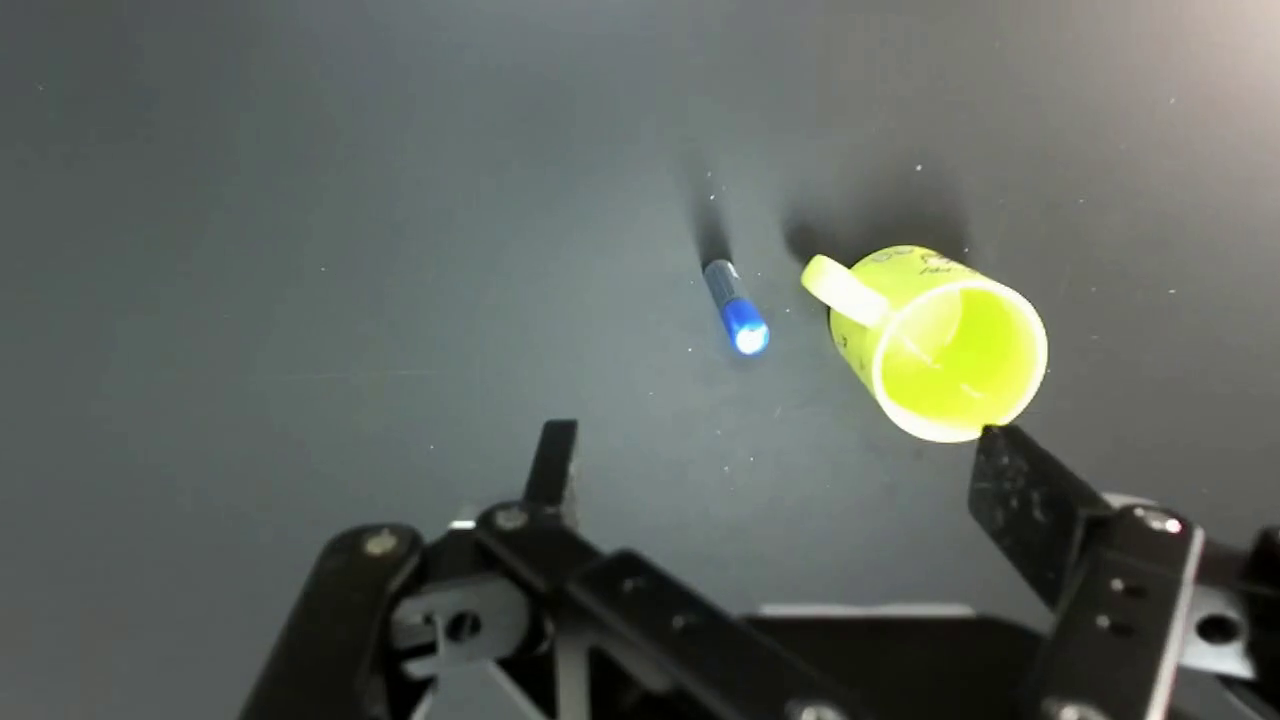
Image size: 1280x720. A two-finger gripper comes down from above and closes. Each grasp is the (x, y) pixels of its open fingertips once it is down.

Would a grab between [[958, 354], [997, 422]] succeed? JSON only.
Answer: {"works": true}

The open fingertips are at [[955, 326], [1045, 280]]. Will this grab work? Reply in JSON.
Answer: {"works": true}

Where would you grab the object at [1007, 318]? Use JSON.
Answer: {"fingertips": [[842, 354], [1000, 269]]}

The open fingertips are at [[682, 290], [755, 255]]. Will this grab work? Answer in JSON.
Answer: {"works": false, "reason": "misses"}

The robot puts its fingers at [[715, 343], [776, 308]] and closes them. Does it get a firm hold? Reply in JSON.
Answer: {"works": true}

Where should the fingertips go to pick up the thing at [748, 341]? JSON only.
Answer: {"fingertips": [[704, 334], [776, 299]]}

